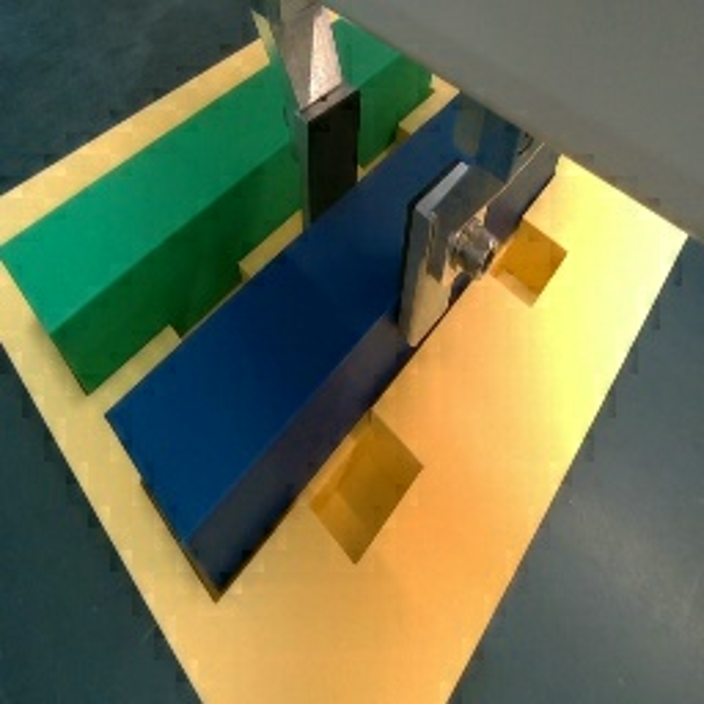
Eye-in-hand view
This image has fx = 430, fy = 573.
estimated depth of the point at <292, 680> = 4.5 inches
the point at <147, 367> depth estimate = 6.1 inches
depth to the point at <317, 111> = 5.0 inches
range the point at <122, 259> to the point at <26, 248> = 1.3 inches
